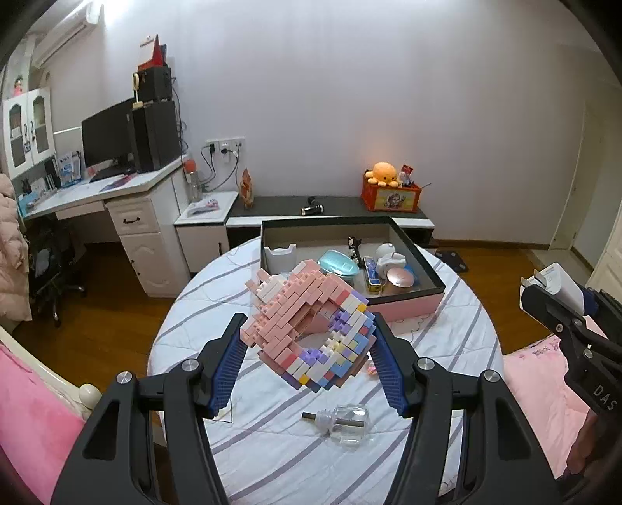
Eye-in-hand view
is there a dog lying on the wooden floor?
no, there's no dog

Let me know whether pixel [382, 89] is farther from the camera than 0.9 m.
yes

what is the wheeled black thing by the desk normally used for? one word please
sitting

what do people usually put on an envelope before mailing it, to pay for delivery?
a postage stamp

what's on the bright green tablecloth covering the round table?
the tablecloth is white with stripes, not green

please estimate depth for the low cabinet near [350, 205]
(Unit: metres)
1.411

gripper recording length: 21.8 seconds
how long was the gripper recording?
21.8 seconds

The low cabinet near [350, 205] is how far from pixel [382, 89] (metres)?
0.769

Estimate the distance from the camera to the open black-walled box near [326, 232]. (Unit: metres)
0.509

